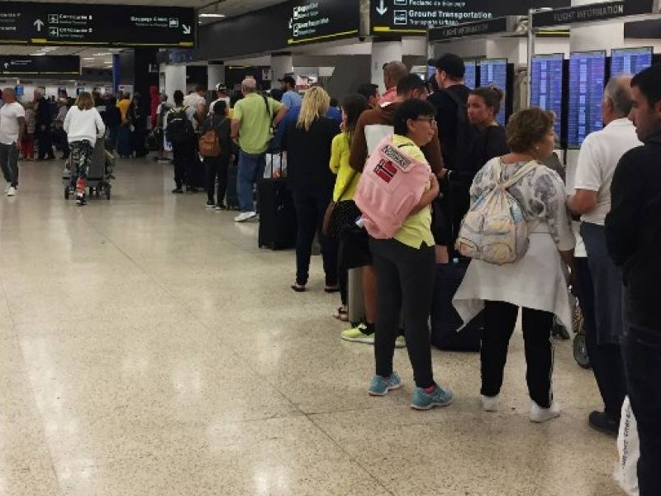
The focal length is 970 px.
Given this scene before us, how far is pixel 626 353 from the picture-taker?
9.17 ft

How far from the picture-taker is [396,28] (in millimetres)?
12528

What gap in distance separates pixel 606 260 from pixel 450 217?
1650mm

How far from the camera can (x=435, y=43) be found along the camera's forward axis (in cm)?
889

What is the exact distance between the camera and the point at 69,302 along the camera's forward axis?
681 centimetres

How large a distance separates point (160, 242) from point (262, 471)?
20.3 ft

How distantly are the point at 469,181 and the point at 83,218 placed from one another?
23.5 feet

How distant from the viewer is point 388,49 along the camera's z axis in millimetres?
13504

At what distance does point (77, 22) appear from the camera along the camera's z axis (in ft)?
57.1

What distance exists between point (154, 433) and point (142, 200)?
9811 mm

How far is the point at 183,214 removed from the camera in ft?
39.4

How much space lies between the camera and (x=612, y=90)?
408 cm

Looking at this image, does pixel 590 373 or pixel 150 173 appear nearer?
pixel 590 373

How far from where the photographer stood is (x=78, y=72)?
4070 centimetres

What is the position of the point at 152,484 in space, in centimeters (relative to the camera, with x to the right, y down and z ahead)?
(-66, 87, 357)

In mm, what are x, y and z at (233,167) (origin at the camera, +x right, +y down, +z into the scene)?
(-1245, -1033, 12451)

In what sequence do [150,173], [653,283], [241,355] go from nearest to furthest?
1. [653,283]
2. [241,355]
3. [150,173]

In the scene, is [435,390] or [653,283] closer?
[653,283]

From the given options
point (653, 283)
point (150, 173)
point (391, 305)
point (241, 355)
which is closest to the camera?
point (653, 283)

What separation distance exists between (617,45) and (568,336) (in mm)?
3160

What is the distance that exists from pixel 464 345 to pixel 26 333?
263 centimetres

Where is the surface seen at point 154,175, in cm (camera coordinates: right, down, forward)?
(-328, -134, 1806)

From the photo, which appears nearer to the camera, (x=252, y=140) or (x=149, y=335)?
(x=149, y=335)
